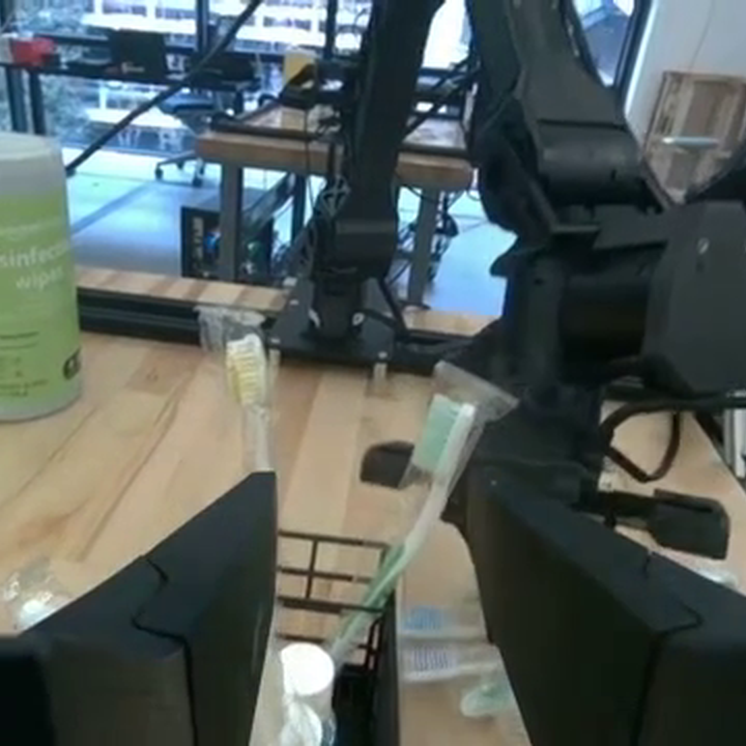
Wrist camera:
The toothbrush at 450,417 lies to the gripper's right.
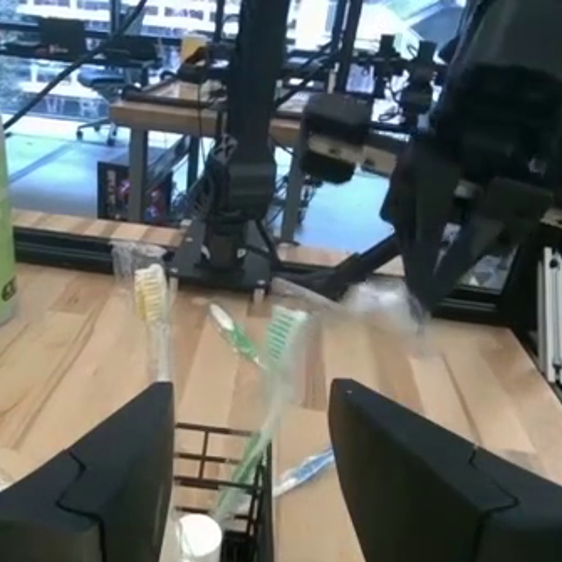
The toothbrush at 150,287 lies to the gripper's left.
